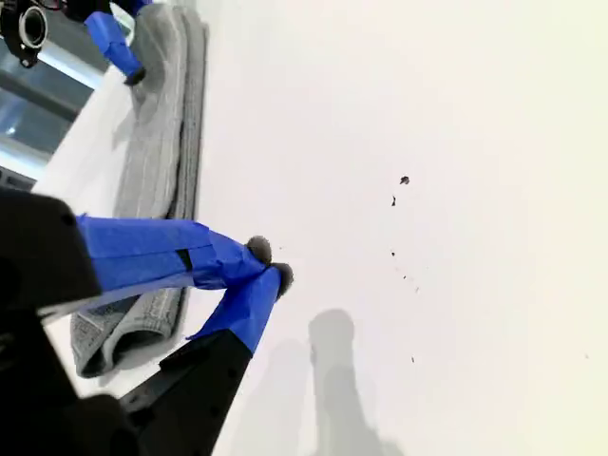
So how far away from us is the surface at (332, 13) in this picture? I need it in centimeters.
Roughly 23.4 cm.
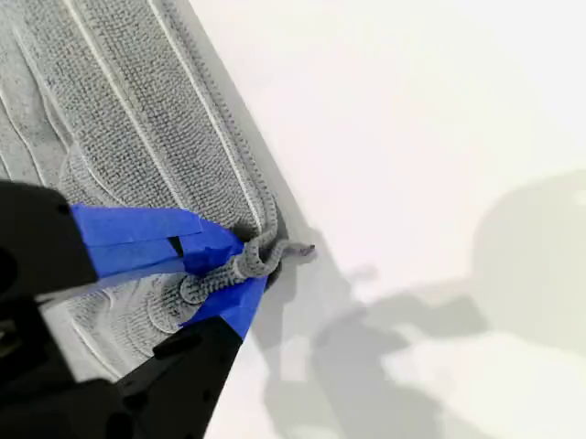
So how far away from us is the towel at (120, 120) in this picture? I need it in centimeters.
Roughly 14.2 cm.
